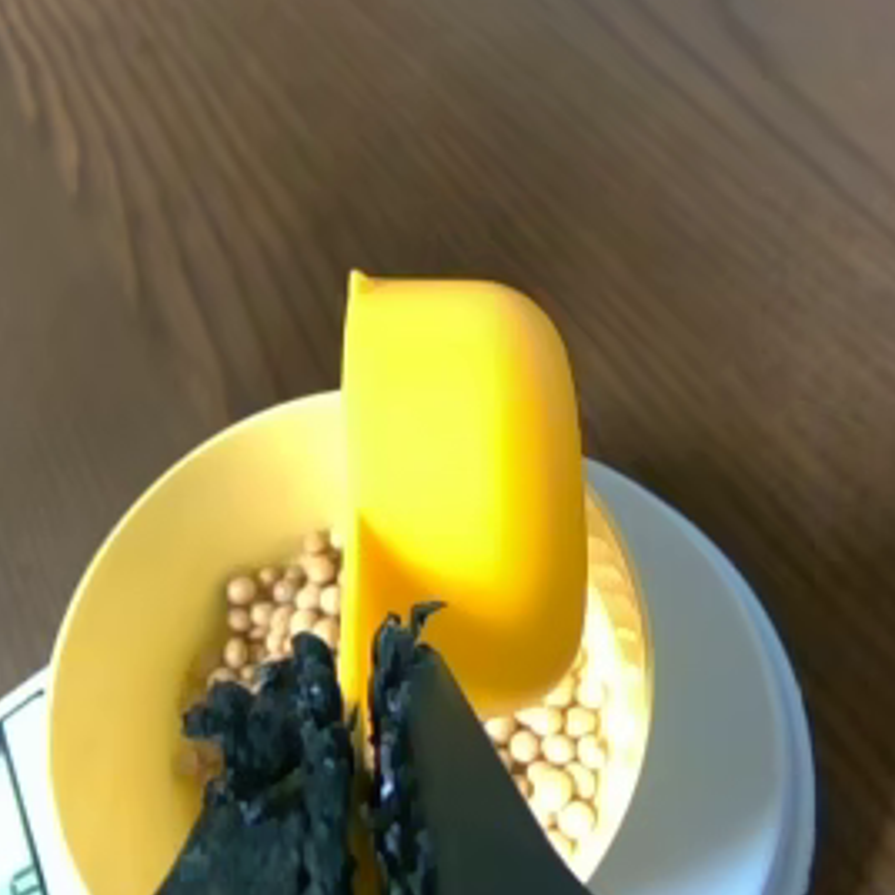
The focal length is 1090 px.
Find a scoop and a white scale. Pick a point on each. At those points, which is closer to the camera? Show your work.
Scoop: at (455, 372), depth ≈ 13.6 cm
White scale: at (702, 883), depth ≈ 19.9 cm
Depths: 13.6 < 19.9
Answer: scoop
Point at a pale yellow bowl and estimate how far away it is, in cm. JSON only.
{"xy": [255, 489], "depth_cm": 24.7}
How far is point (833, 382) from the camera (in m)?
0.287
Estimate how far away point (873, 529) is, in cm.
26.2
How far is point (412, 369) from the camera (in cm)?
13.7
